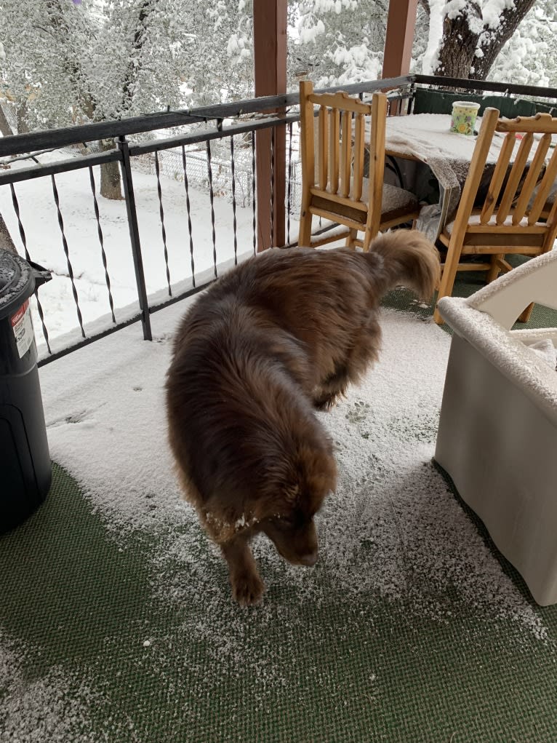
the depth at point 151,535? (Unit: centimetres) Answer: Point 151,535 sits about 227.7cm away.
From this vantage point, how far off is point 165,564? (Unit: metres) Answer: About 2.195m.
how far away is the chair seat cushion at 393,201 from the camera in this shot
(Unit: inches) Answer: Estimated at 140.7in.
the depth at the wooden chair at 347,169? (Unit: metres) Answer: Looks like 3.424m.
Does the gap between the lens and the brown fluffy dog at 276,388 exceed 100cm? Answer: Yes.
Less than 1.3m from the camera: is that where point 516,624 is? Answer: No.
